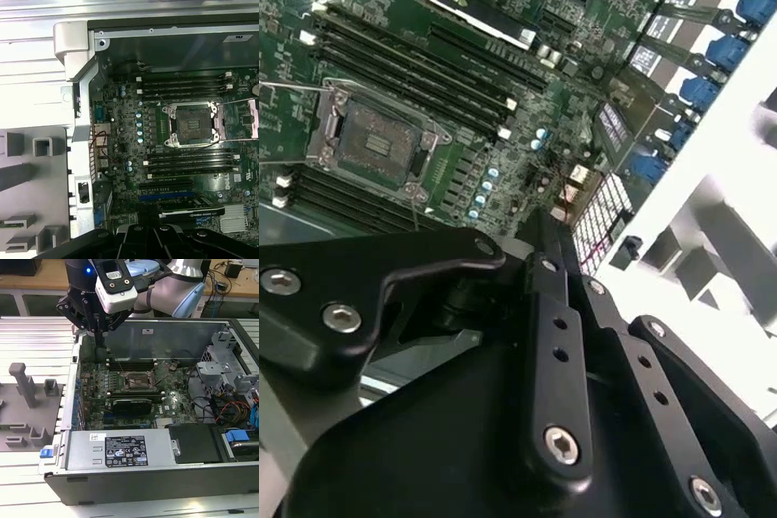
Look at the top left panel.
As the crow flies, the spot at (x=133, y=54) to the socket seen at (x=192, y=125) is 158mm.
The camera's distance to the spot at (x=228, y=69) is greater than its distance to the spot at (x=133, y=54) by 87mm.
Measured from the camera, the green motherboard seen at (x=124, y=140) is 358mm away.
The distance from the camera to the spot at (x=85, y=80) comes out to 225mm.
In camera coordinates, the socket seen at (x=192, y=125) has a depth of 356mm.
